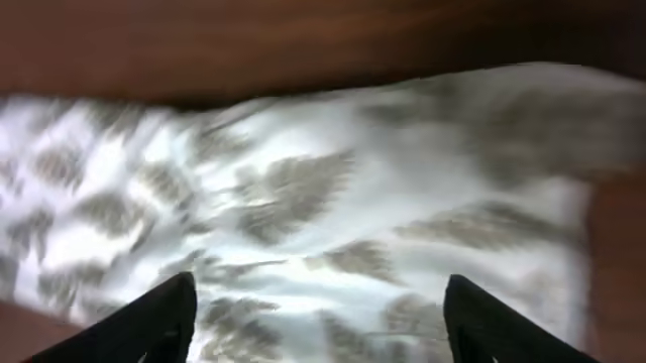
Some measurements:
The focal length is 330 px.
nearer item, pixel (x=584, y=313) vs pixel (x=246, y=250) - Pixel (x=584, y=313).
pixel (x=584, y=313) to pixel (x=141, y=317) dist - 21.5 centimetres.
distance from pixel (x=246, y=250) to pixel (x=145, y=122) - 12.9 centimetres.
